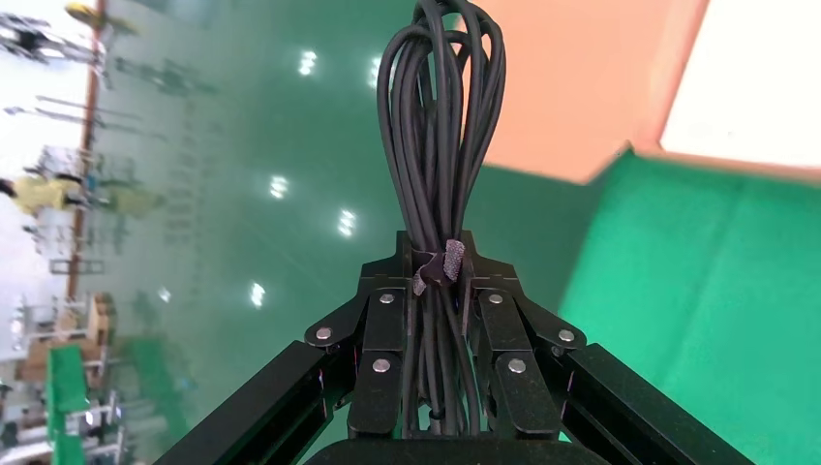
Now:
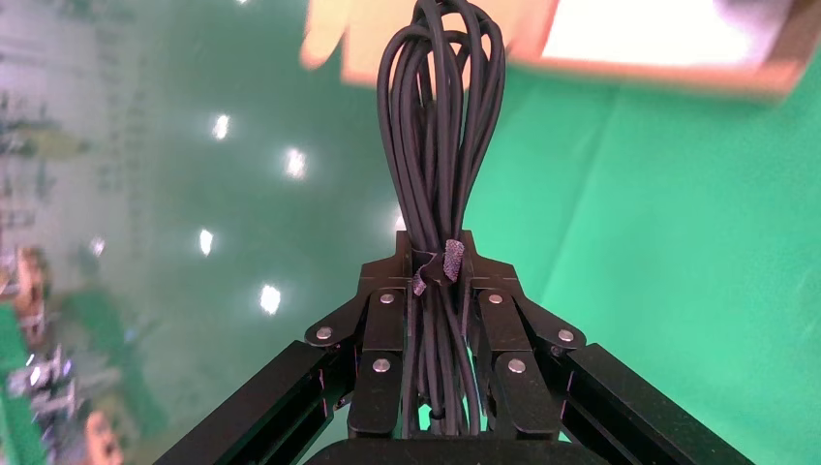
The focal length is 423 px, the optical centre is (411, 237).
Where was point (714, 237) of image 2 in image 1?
out of view
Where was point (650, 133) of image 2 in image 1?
[781, 223]
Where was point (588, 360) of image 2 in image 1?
on the gripper
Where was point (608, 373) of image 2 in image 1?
on the gripper
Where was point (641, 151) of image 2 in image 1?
[772, 239]
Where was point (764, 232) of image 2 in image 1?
out of view
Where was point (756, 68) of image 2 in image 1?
out of view
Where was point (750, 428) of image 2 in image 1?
out of view
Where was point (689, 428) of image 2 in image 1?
on the gripper
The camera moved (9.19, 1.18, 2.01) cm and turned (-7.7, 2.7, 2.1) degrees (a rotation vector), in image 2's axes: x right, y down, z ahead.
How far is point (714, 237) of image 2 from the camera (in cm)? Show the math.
In image 1: out of view, so can't triangulate
Estimated depth ≈ 29.0 cm
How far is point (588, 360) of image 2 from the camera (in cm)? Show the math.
In image 1: it moves with the camera, so can't triangulate
Estimated depth ≈ 9.9 cm
